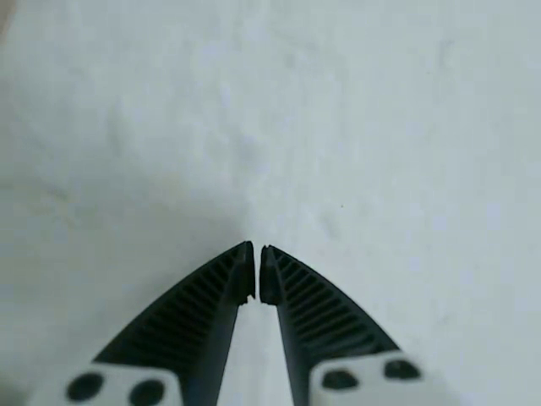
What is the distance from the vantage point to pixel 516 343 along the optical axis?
0.170m

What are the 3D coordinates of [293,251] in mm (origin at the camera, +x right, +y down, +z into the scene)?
(5, 17, 133)

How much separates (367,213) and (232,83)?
0.065 meters

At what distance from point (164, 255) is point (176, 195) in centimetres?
1.9

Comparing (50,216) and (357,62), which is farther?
(357,62)

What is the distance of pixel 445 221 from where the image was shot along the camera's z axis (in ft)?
0.489

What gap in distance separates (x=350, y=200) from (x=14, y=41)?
11.1cm

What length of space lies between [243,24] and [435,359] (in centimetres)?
14.7

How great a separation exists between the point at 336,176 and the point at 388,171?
0.021 metres

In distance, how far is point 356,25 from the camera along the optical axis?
12.8cm

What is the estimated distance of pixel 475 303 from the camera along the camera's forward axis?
160 millimetres

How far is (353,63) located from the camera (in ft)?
0.426

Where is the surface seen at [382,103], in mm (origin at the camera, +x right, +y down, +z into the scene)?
(36, -35, 135)

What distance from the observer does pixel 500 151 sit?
0.153 metres

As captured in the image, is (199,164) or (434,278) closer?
(199,164)

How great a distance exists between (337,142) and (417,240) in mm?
50

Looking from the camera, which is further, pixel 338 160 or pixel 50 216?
pixel 338 160

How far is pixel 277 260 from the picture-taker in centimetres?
11.0

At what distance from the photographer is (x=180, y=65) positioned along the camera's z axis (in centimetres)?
11.5

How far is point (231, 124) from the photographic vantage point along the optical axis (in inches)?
4.77

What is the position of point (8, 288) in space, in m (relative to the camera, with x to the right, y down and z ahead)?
(-0.077, 0.024, 0.108)
